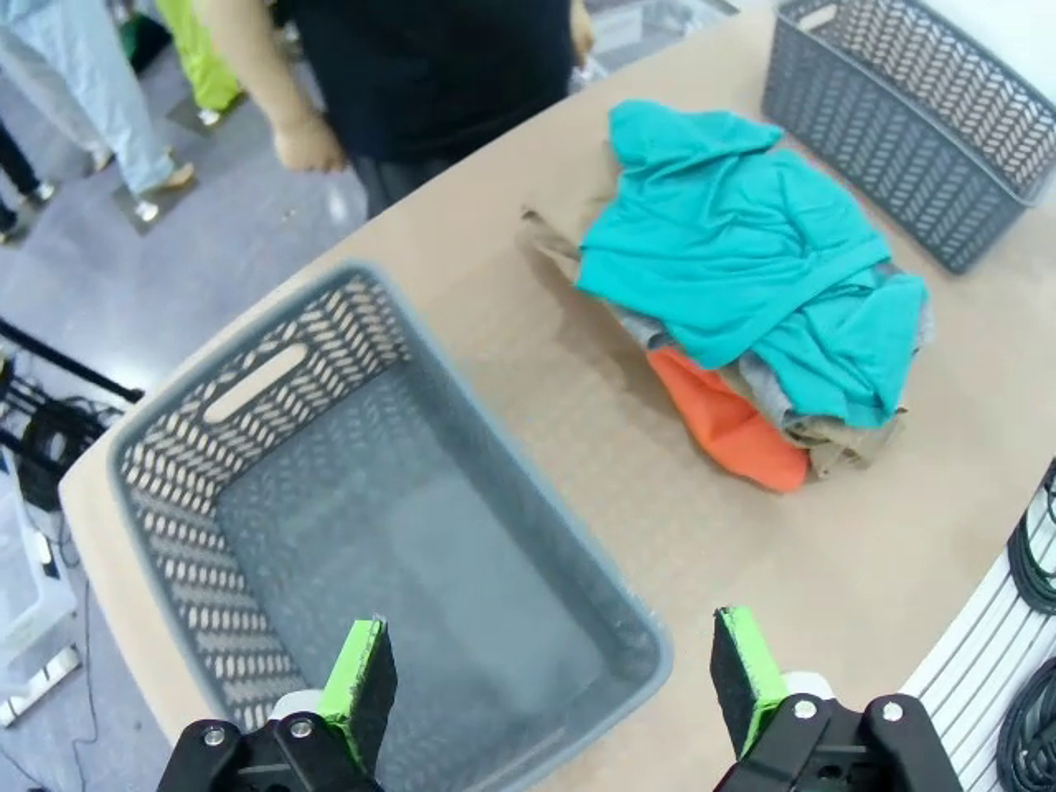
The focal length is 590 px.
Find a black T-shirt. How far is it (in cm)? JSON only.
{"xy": [423, 78], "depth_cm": 56.6}
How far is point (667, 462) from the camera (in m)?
0.426
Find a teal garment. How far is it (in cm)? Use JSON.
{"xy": [723, 240], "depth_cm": 35.7}
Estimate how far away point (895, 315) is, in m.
0.314
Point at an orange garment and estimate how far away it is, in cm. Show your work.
Location: (728, 428)
Edges: (647, 357), (796, 487)
Apparent size = sqrt((796 - 647)^2 + (487 - 357)^2) = 198 px
Physical size: about 14.6 cm
Distance = focal length * physical size / apparent size = 590 * 14.6 / 198 = 43.5 cm
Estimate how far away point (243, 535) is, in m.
0.419
